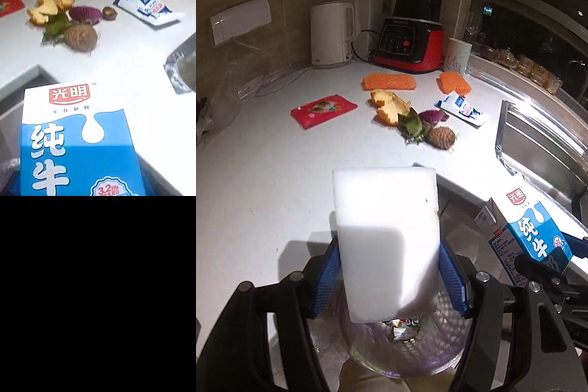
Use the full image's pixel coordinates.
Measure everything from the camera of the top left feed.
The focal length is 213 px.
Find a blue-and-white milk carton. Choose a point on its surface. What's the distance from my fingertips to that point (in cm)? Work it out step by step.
Where the fingertips would meet: pixel (82, 179), depth: about 12.9 cm
Blue-and-white milk carton: pixel (82, 166), depth: about 10.8 cm
Ahead = object depth - fingertip depth = 10.8 - 12.9 = -2.1 cm
Right of the fingertips: about 0.0 cm
Down from the fingertips: about -1.3 cm
Straight-line distance = sqrt(ahead^2 + right^2 + down^2) = sqrt((-2.1)^2 + 0.0^2 + (-1.3)^2) = 2.5 cm
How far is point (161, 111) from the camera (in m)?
0.21
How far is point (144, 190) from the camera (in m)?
0.10
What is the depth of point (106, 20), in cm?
30.7
